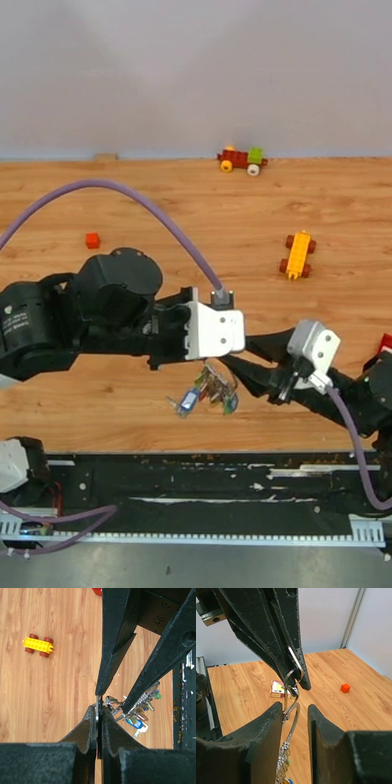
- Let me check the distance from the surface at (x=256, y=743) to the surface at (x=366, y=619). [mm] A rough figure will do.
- 919 mm
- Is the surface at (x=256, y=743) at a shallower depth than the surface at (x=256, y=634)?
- yes
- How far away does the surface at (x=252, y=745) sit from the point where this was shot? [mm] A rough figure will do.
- 65 mm
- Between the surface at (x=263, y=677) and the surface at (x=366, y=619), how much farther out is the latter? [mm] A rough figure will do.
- 157 mm
